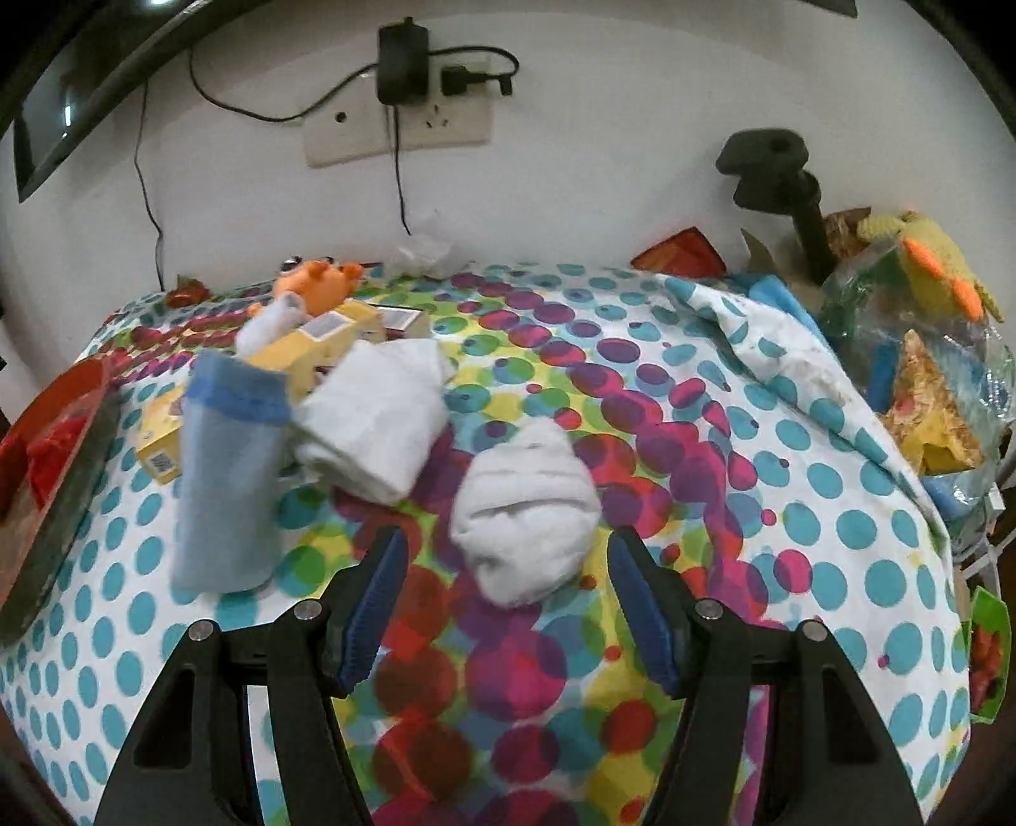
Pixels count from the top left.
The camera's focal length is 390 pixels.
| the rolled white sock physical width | 2.0 inches |
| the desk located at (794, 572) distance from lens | 4.9 inches |
